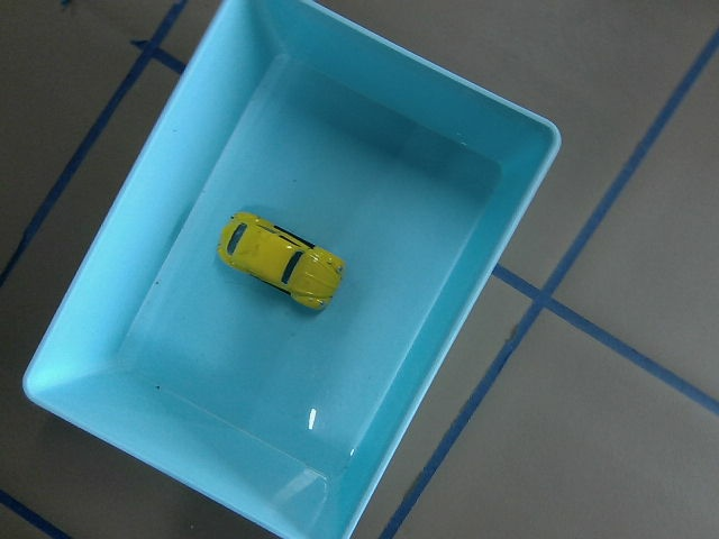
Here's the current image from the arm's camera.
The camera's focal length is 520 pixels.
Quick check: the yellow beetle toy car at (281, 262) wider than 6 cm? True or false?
false
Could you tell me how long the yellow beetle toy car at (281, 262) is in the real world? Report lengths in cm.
My estimate is 10.3 cm.
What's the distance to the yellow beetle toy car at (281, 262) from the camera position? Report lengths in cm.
Around 41.1 cm.
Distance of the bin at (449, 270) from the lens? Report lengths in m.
About 0.434 m.
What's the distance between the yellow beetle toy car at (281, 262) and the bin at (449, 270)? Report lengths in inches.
I'd say 5.5 in.
